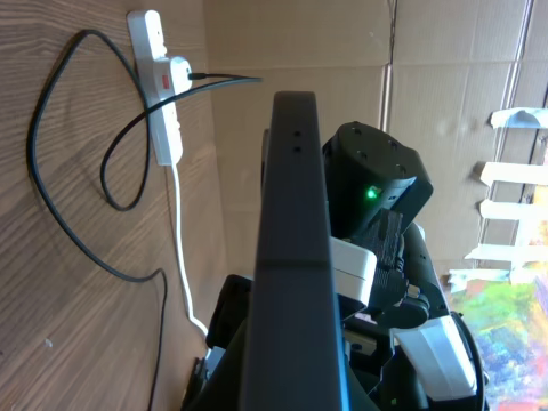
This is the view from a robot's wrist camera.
(1) Does the camera see the spot at pixel (x=440, y=217) at a greater distance than the spot at pixel (x=112, y=329)? Yes or no?
Solution: yes
(2) Find the real distance, not the image one, between the spot at pixel (x=272, y=319) and the spot at pixel (x=112, y=329). Answer in inches.
Solution: 16
(3) Which lies at a shorter distance from the camera: the spot at pixel (x=58, y=218) or the spot at pixel (x=272, y=319)?
Solution: spot at pixel (x=272, y=319)
(4) How far into the scene is the spot at pixel (x=464, y=49), counting from the camera? Answer in inches.
Solution: 34
(5) When you look at this picture and think about how far things are from the camera, which would you say is nearer, the spot at pixel (x=148, y=343) or the spot at pixel (x=183, y=187)?
Solution: spot at pixel (x=148, y=343)
